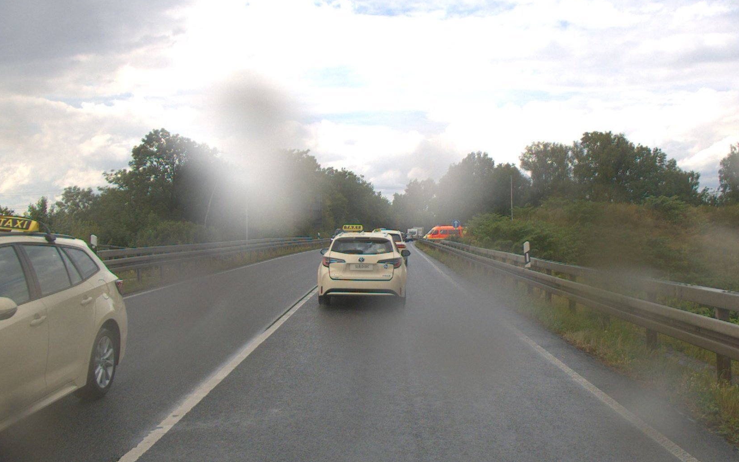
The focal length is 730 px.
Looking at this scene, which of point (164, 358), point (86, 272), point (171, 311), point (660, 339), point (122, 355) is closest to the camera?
point (86, 272)

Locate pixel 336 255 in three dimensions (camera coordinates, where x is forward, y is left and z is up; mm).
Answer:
(13643, 627, -442)

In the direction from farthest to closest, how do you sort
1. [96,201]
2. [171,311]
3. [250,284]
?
[96,201] → [250,284] → [171,311]

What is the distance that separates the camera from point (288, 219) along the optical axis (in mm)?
66425

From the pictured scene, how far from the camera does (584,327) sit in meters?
11.1

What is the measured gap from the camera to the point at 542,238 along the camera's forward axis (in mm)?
40307

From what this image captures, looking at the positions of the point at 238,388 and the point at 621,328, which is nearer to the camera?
the point at 238,388

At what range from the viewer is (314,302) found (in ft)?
48.9

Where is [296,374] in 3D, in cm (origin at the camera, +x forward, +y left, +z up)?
(765, 77, -144)

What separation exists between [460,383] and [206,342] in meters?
3.93

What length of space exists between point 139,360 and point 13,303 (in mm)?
2433

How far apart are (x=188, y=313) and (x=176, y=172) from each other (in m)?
67.7

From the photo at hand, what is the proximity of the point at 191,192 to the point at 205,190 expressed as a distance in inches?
61.9

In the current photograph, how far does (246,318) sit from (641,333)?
21.0ft

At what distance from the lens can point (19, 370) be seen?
16.1 feet

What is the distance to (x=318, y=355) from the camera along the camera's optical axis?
886 cm

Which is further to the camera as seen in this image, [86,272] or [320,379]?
[320,379]

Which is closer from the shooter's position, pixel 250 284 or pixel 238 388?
pixel 238 388

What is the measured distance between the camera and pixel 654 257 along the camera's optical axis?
141 feet

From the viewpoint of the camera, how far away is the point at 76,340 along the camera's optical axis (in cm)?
585

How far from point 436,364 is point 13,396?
4.61 metres

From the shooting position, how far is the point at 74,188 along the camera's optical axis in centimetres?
7590

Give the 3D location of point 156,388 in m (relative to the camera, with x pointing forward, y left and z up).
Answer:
(6.97, 2.02, -1.42)
